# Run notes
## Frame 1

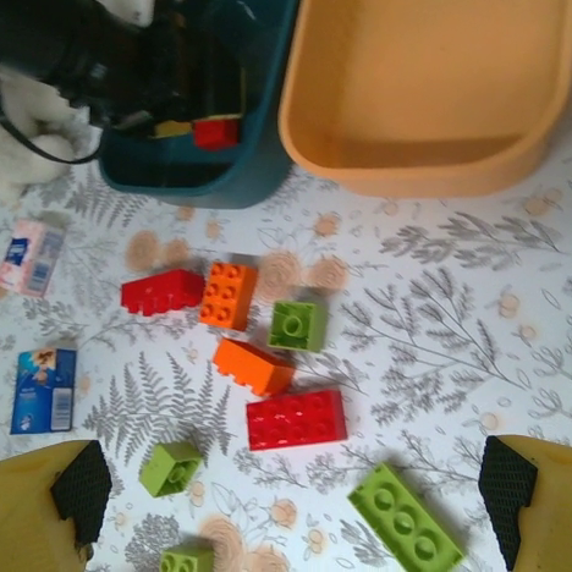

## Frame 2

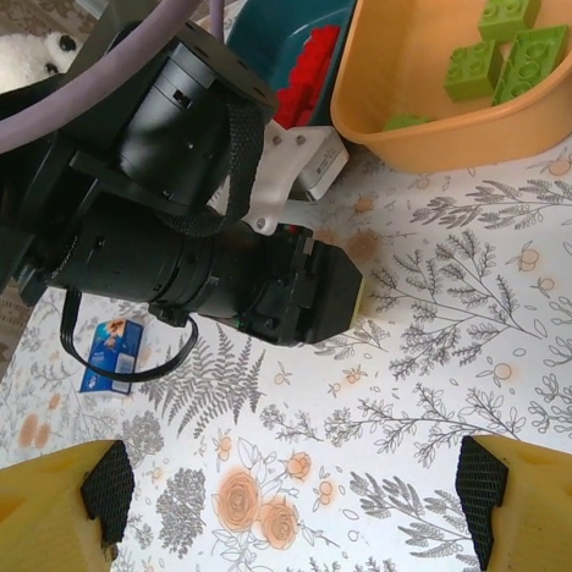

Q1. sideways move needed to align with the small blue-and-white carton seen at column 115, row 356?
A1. Left 16.9 cm.

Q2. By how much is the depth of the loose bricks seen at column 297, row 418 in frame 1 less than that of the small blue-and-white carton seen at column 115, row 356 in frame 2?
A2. 16.2 cm.

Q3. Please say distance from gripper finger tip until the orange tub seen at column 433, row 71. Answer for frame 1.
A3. 31.6 cm.

